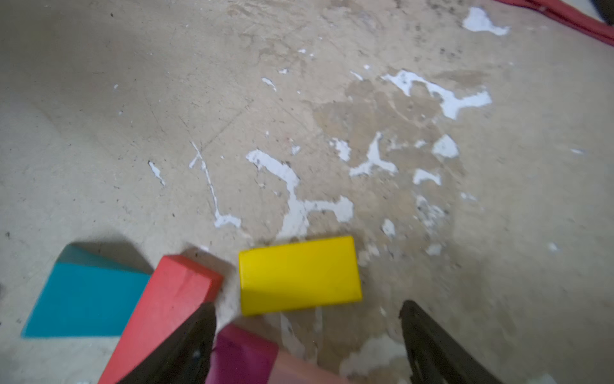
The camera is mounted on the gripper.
To keep the red block near (182, 284) from colliding with the yellow block near (303, 275), which sideways direction in the image should it not be moved, left or right? right
If the yellow block near (303, 275) were stacked directly on top of the red block near (182, 284), which way would the yellow block near (303, 275) have to shift sideways in the image: right or left? left
